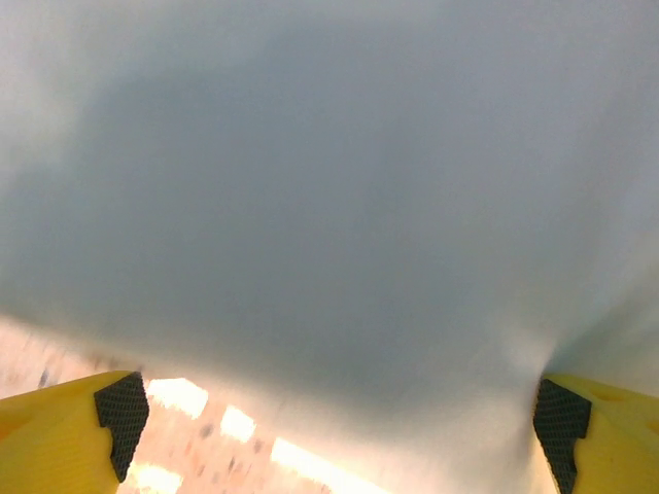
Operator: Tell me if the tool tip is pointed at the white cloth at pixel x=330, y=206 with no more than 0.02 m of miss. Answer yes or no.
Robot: No.
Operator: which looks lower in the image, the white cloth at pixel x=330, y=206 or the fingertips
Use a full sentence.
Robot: The fingertips are lower in the image.
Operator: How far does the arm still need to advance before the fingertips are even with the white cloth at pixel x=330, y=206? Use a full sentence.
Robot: The along-axis distance from the fingertips to the white cloth at pixel x=330, y=206 works out to 0.015 m.
